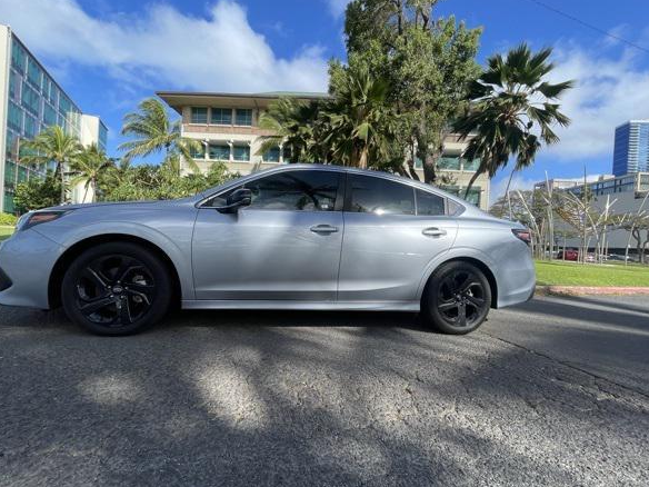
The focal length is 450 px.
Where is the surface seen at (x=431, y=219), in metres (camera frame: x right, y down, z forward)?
(1.03, -0.23, 4.33)

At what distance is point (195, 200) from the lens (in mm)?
3955

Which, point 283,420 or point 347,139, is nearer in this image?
point 283,420

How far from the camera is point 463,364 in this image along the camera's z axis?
3.49 m

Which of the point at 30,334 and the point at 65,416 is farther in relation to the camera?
the point at 30,334

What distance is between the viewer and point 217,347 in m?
3.58

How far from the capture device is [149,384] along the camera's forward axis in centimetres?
275

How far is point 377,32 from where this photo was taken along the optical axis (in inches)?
819

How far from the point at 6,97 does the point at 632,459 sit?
58891mm

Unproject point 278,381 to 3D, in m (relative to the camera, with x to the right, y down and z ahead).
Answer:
(-0.30, 0.90, 2.91)

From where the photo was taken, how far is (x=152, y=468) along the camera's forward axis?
1858 millimetres

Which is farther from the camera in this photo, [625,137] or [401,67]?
[625,137]

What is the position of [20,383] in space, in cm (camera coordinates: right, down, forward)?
(-184, 84, 266)

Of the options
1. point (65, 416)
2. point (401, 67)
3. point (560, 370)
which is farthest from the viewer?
point (401, 67)

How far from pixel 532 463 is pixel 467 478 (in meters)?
0.38

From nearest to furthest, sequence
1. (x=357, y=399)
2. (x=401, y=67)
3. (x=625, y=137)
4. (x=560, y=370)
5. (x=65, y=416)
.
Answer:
(x=65, y=416)
(x=357, y=399)
(x=560, y=370)
(x=401, y=67)
(x=625, y=137)

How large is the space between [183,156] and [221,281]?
32.1 m

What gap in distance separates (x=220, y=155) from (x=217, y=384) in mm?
38614

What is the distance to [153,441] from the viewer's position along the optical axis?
207cm

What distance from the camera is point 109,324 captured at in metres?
3.69

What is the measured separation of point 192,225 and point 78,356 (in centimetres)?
132

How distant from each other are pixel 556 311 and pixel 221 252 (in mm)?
5195

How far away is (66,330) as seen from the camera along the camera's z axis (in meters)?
3.84
